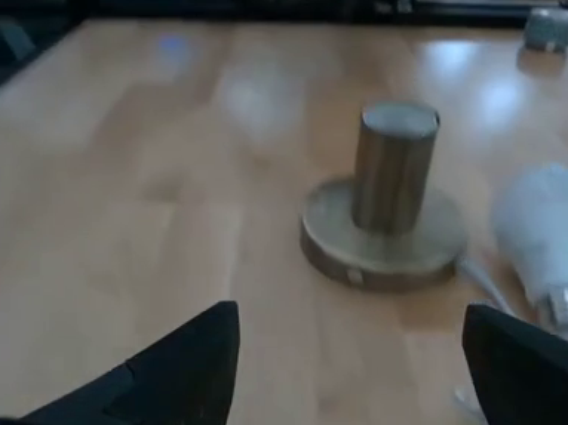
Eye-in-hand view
- the bulb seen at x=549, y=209 lateral offset from jaws (centimetres; use signs: + is right): +11.6
- the bulb forward offset from fingertips along the approach axis (centimetres): 14.2
